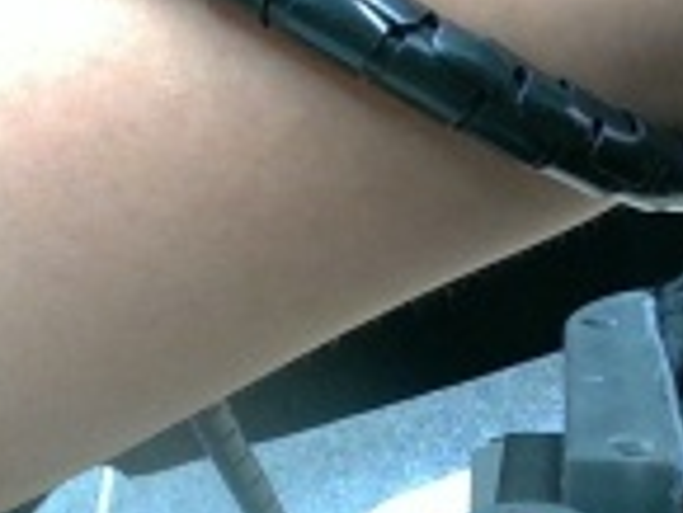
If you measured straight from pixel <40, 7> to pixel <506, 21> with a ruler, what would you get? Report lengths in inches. About 2.2 inches.
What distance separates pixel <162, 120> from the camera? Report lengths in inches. About 5.1 inches.
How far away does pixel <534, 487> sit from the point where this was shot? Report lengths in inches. About 3.4 inches.
